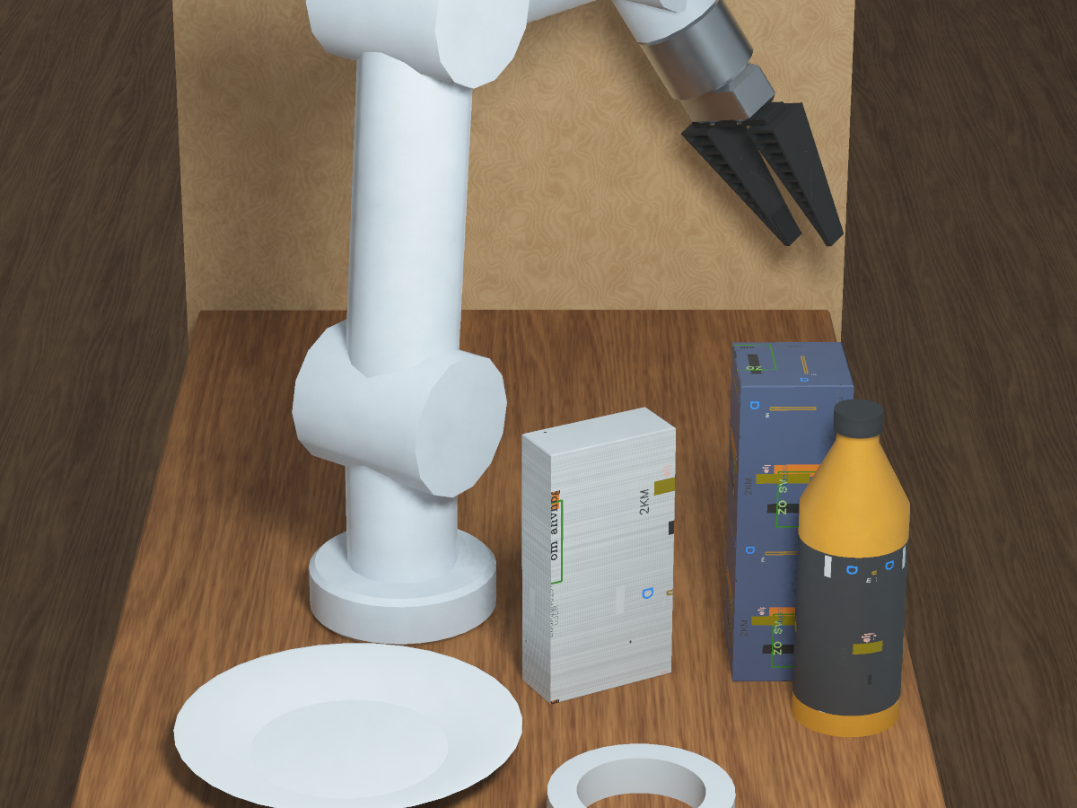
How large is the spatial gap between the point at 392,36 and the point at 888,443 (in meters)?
2.467

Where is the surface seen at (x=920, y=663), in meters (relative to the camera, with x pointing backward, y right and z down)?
(-3.746, 0.451, 0.307)

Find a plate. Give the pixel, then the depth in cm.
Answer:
[348,727], 196.8 cm

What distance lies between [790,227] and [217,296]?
48.6 cm

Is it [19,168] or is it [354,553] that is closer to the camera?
[354,553]

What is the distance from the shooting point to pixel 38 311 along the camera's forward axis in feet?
15.672

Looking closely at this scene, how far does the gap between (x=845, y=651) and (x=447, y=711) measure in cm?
25.1

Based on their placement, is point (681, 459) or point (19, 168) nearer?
point (681, 459)

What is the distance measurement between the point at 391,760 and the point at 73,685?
182.6 centimetres

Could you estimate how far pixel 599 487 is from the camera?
1.960 m

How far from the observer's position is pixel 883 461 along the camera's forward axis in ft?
6.294

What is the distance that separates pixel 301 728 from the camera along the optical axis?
1.967 metres

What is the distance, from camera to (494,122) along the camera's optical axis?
8.392ft

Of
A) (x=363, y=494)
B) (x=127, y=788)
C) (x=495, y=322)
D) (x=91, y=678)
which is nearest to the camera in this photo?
(x=127, y=788)

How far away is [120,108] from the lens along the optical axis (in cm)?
567.8

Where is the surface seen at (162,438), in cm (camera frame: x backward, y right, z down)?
(-434.4, -51.5, 4.7)

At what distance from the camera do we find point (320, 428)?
2055 millimetres

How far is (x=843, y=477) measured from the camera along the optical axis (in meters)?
1.912
